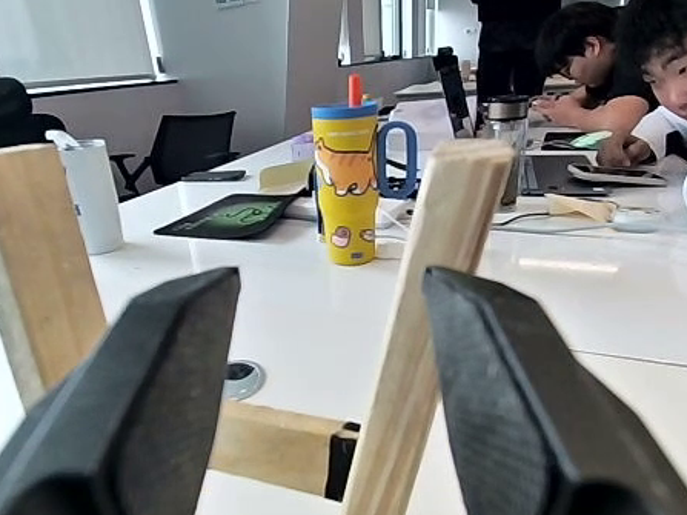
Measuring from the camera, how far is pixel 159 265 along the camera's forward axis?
0.68 metres

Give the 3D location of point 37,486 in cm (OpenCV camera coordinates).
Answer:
(-3.3, 2.5, 4.9)

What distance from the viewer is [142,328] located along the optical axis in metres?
0.07

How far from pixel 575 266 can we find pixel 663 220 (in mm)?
228

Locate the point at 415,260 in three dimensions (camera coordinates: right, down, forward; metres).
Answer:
(0.018, 0.001, 0.116)

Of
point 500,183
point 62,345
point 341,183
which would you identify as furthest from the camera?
point 341,183

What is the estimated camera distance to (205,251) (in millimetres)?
725

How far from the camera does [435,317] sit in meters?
0.10

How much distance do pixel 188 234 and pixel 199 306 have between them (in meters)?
0.77

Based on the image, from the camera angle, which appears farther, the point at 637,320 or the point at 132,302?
the point at 637,320

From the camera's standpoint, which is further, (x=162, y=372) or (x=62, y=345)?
(x=62, y=345)

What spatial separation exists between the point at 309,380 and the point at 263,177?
72.2 cm

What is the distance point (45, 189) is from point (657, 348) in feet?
1.57

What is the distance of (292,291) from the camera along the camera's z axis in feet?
1.87

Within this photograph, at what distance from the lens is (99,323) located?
19.1 centimetres

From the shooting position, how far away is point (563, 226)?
0.72 meters

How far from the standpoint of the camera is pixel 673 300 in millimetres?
503

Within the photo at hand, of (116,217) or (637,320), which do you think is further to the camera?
(116,217)

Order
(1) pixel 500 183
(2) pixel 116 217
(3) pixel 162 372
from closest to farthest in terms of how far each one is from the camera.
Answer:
(3) pixel 162 372, (1) pixel 500 183, (2) pixel 116 217

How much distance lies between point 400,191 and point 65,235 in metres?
0.49

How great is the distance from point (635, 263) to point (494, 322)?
0.62 m

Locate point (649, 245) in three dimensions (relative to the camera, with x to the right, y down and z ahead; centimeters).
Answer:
(40.3, -1.6, 64.1)

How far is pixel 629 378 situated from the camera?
15.36 inches
